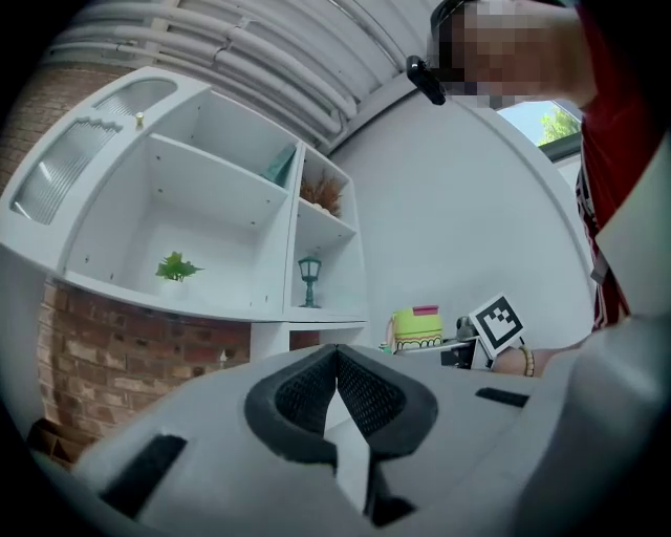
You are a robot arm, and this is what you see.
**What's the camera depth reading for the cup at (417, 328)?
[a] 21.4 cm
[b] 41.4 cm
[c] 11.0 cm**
a

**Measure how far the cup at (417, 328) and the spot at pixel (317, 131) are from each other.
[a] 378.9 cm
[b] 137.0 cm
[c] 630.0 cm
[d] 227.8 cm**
b

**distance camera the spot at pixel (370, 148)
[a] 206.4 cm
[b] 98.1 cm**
b

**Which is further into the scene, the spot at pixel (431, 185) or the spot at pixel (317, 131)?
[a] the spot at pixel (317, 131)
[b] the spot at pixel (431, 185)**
a

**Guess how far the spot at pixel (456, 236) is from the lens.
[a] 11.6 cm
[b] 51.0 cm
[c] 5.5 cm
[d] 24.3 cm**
b

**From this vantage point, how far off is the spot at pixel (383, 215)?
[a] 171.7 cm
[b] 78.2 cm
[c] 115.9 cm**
b

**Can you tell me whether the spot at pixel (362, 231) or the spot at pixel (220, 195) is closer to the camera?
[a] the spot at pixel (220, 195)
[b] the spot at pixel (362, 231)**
a

